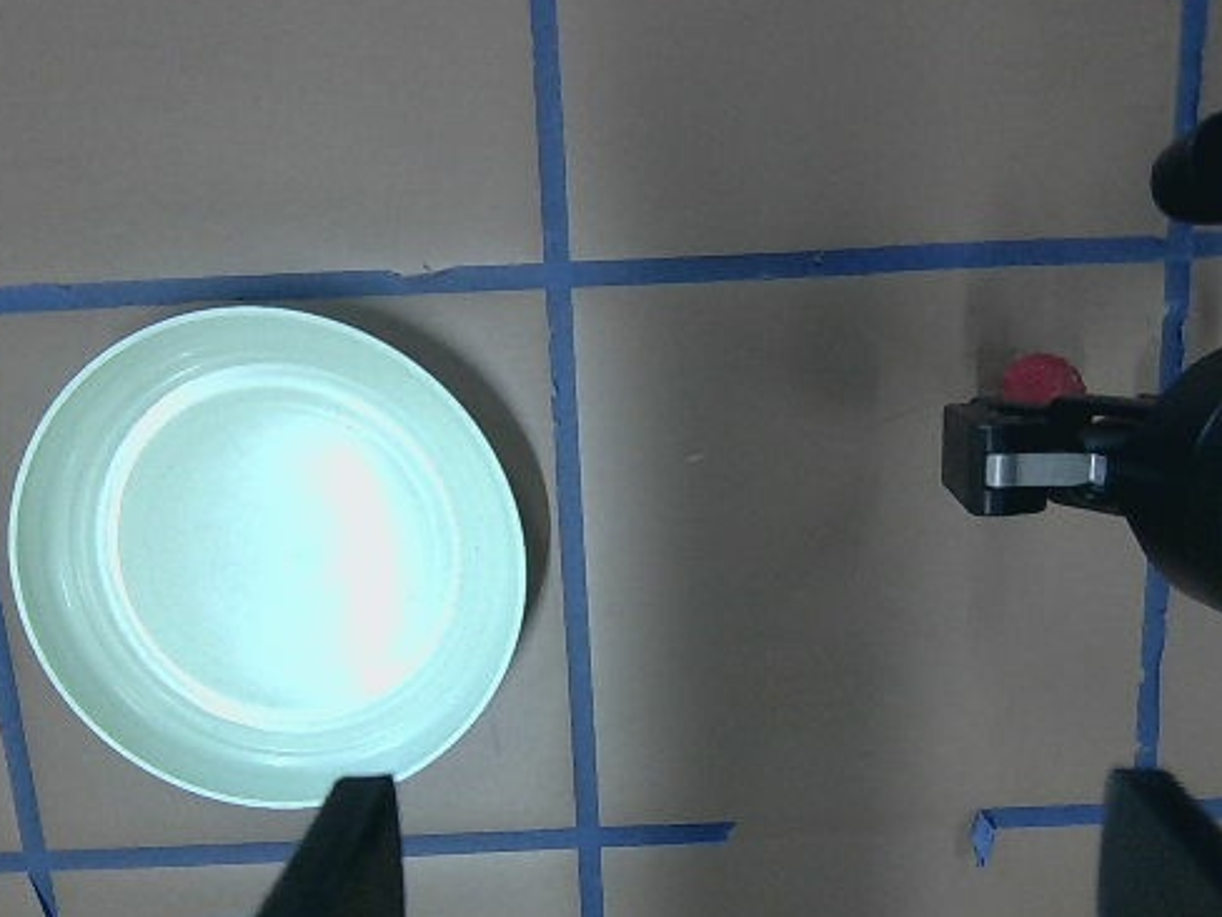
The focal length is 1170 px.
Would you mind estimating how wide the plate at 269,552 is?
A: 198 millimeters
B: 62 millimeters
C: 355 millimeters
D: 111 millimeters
A
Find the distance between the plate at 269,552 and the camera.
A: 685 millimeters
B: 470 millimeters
B
